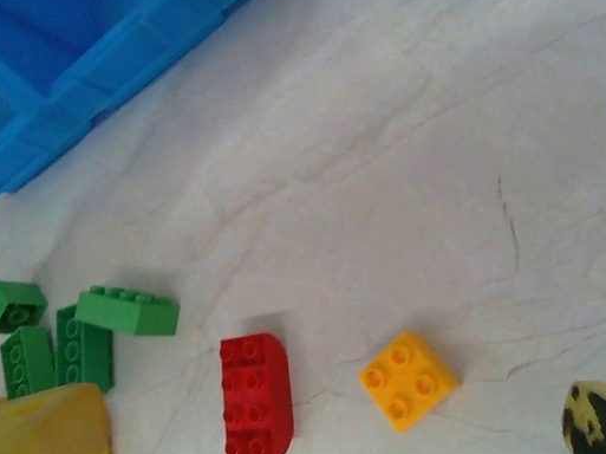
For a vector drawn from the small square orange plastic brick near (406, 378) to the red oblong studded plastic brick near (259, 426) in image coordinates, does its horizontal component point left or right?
left
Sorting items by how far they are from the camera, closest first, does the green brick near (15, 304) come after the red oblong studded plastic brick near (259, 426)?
yes
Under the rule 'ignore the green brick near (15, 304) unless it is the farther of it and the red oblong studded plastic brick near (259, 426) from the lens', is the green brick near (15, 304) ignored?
no
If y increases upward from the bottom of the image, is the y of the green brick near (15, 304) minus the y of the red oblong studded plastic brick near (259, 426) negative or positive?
positive
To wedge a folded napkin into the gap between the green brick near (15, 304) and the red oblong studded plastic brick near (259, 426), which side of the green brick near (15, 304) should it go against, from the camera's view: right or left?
right
